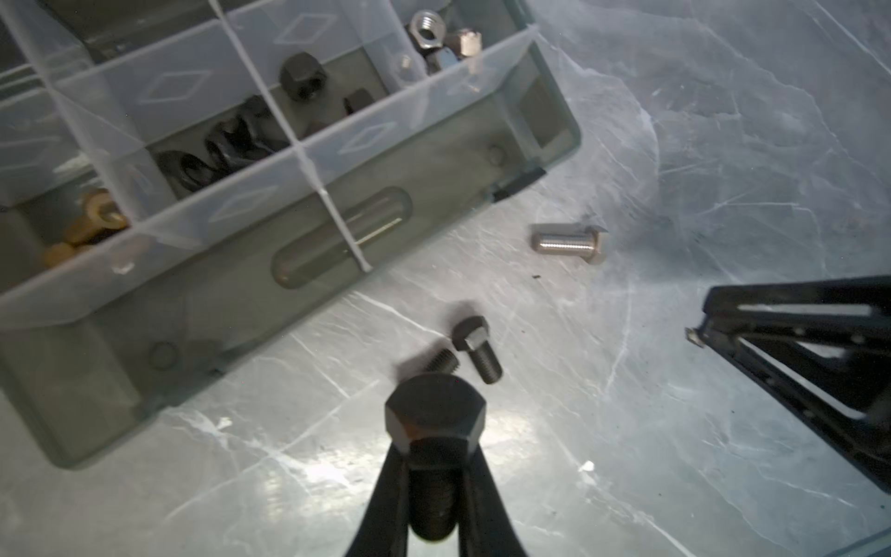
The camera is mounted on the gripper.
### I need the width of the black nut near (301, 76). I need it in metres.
0.026 meters

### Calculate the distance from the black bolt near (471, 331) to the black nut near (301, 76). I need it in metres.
0.171 meters

